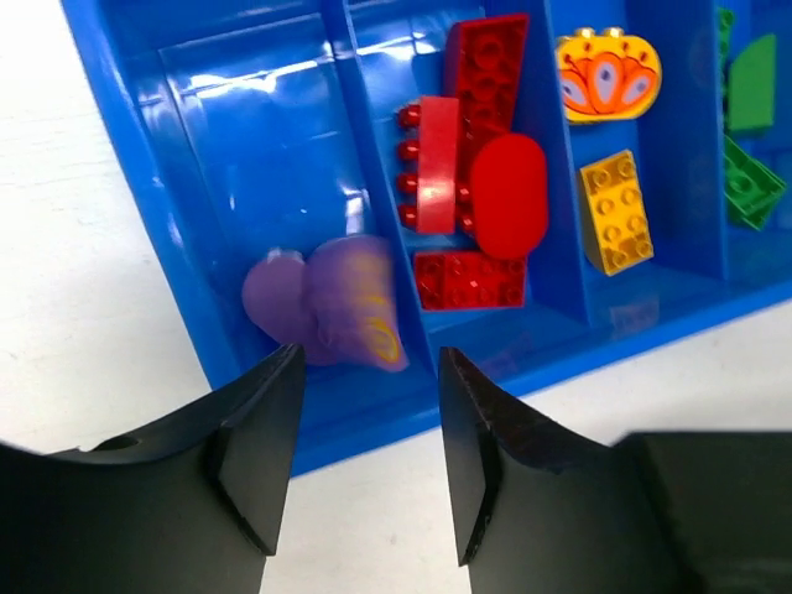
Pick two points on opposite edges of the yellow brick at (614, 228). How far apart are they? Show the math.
True size: about 6.2 cm
Edges: (600, 160), (623, 268)
Apparent size = sqrt((623 - 600)^2 + (268 - 160)^2) = 110 px
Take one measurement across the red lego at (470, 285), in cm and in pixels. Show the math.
True size: about 3.1 cm
Edges: (470, 251), (470, 307)
Apparent size = 307 - 251 = 56 px
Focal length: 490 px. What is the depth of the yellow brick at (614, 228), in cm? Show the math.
Distance from the camera = focal length * true size / apparent size = 490 * 6.2 / 110 = 27.6 cm
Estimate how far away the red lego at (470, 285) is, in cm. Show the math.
Distance from the camera = focal length * true size / apparent size = 490 * 3.1 / 56 = 27.1 cm
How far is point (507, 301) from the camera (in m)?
0.27
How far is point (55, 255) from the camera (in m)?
0.24
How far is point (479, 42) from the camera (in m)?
0.22
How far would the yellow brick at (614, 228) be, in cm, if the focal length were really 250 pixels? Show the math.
Distance from the camera = focal length * true size / apparent size = 250 * 6.2 / 110 = 14.1 cm
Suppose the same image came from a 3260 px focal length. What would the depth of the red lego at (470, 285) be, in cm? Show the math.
Distance from the camera = focal length * true size / apparent size = 3260 * 3.1 / 56 = 180.5 cm
